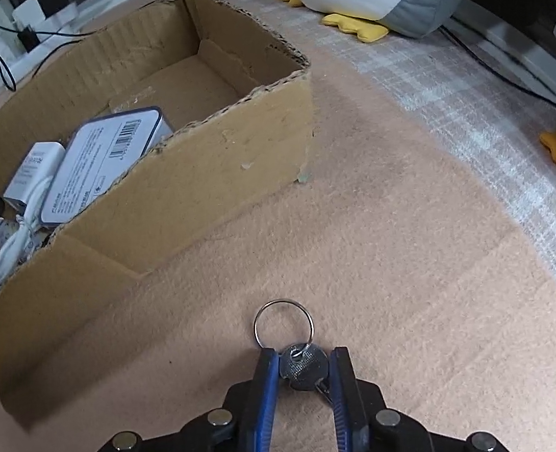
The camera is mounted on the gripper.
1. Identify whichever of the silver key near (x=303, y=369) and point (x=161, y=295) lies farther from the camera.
point (x=161, y=295)
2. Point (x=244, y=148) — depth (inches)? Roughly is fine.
~4 inches
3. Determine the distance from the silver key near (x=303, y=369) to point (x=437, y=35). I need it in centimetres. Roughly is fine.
~30 centimetres
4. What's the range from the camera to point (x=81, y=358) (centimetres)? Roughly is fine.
~13 centimetres
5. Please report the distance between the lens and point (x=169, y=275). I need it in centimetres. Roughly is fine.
~14 centimetres
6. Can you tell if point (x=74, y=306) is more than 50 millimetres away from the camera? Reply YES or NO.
YES
